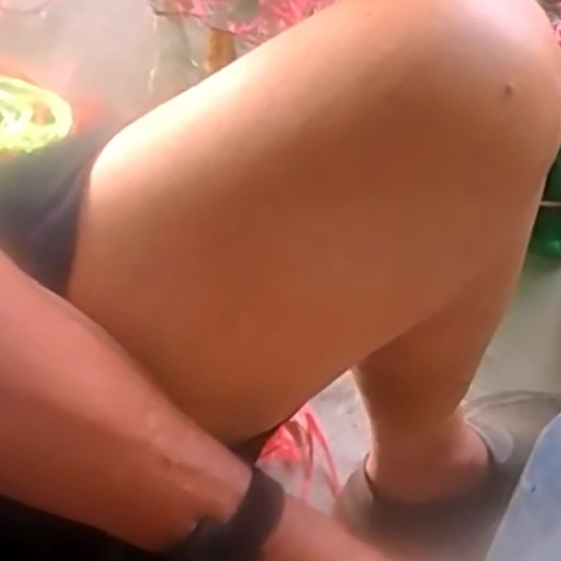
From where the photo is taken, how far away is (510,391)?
29.04 inches

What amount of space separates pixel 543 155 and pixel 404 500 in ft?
1.465

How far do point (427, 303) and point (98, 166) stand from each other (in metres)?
0.172

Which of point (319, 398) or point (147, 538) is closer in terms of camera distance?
point (147, 538)

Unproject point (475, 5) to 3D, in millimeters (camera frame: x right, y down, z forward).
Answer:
(84, -118, 302)

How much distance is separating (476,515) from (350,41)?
50.1 centimetres

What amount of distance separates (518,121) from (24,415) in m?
0.232

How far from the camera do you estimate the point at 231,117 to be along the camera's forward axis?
319mm

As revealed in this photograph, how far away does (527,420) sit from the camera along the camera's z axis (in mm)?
694

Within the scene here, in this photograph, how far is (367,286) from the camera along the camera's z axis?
0.336 m

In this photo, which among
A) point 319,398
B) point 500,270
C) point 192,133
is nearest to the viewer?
point 192,133

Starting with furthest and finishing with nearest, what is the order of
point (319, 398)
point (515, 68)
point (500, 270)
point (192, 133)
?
point (319, 398), point (500, 270), point (192, 133), point (515, 68)

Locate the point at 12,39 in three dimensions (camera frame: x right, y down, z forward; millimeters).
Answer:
(-443, -404, 1269)

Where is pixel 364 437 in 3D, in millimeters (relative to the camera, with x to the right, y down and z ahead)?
(93, 169, 765)

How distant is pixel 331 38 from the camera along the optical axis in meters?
0.310

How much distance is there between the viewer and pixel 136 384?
0.320 meters

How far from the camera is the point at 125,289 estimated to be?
0.331m

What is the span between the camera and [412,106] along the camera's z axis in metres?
0.291

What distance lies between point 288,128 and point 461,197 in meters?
0.081

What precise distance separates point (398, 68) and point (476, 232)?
0.289 feet

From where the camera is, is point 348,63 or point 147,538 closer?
point 348,63

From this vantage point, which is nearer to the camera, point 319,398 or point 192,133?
point 192,133

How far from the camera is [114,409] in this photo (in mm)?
307
